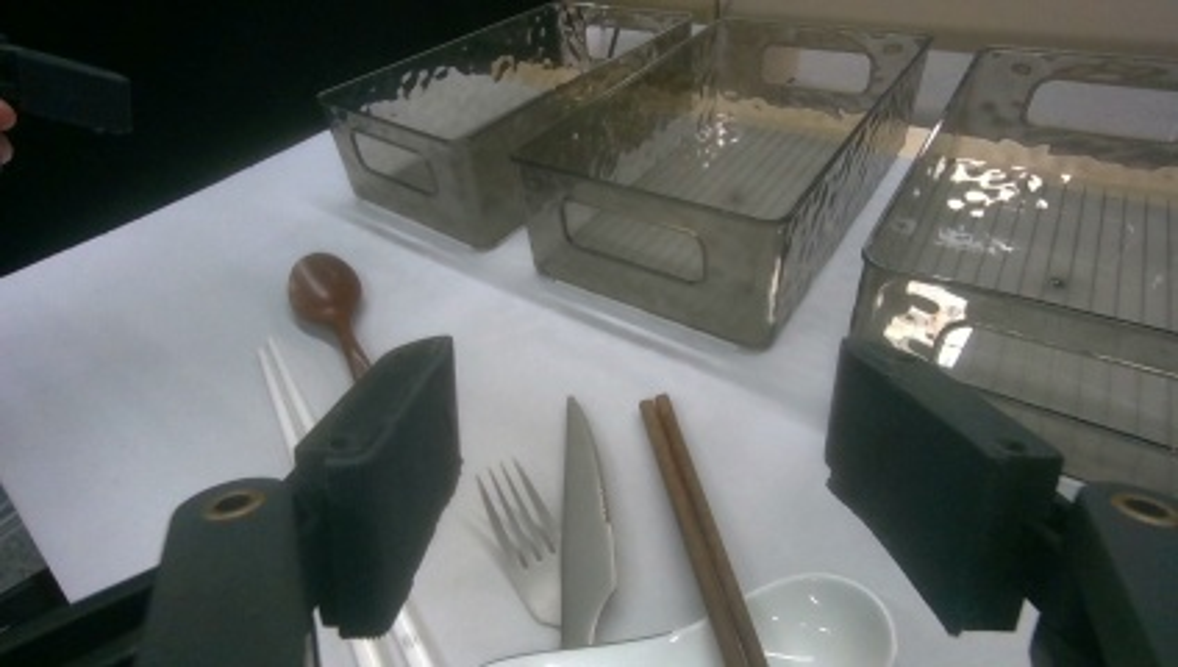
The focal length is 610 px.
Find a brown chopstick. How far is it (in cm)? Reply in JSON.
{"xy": [729, 618], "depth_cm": 19.7}
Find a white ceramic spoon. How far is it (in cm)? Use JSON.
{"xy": [820, 618], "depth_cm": 19.3}
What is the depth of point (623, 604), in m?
0.217
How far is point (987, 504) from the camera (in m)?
0.063
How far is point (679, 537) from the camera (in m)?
0.235
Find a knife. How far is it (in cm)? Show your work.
Pixel: (587, 540)
Opposite edges: (562, 522), (609, 522)
Size in the image = 609 - 562 = 47 px
Physical size ≈ 1.9 cm
Distance = focal length · physical size / size in the image = 610 · 1.9 / 47 = 24.7 cm
